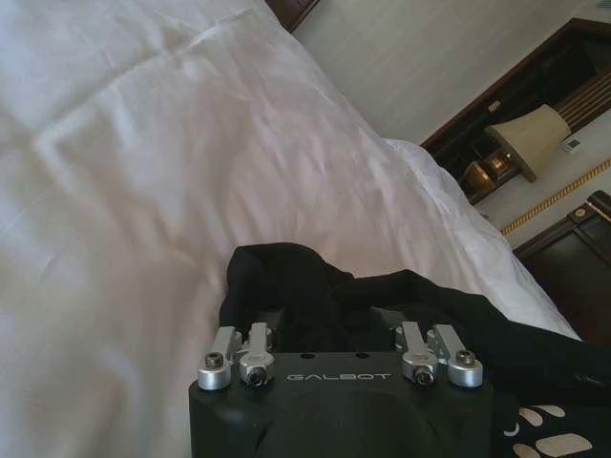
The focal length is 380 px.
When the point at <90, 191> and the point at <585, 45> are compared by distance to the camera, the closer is the point at <90, 191>.
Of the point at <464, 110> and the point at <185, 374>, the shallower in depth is the point at <185, 374>.
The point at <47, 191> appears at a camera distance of 6 in.
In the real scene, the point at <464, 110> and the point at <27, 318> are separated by 143 in, point to point.
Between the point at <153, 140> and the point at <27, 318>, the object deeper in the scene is the point at <153, 140>.
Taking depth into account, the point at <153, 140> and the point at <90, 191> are 3 in apart.
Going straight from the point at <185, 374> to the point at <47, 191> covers 4 in.
